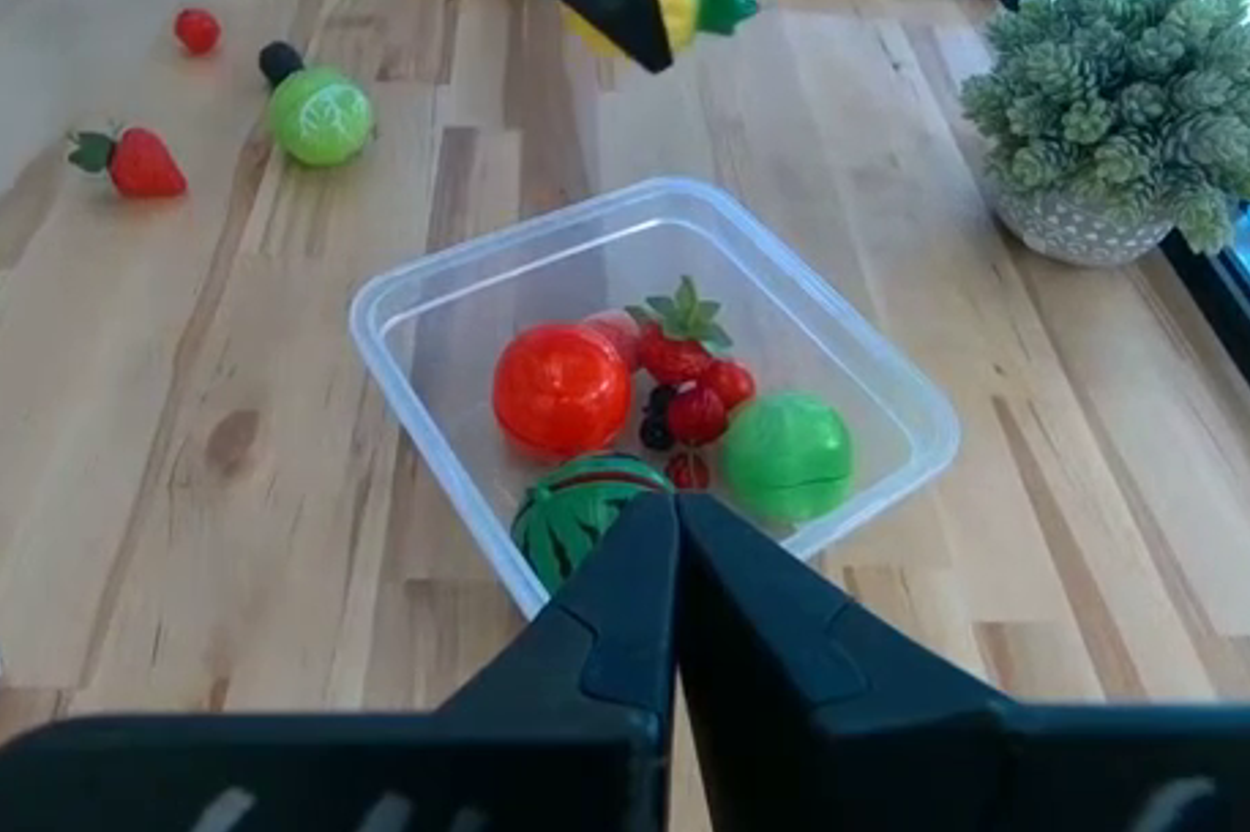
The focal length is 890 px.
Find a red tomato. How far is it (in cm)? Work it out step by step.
Position in the image: (560, 391)
Edge pixels: (492, 391), (631, 391)
Size in the image = 631 - 492 = 139 px
Actual size ≈ 5.6 cm
Depth = focal length * actual size / size in the image = 890 * 5.6 / 139 = 35.9 cm
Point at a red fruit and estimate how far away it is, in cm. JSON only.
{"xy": [195, 23], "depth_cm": 54.9}
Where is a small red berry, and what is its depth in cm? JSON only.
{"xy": [724, 377], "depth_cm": 37.2}
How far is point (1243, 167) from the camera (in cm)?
41.6
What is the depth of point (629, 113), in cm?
57.1
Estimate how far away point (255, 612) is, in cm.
32.3
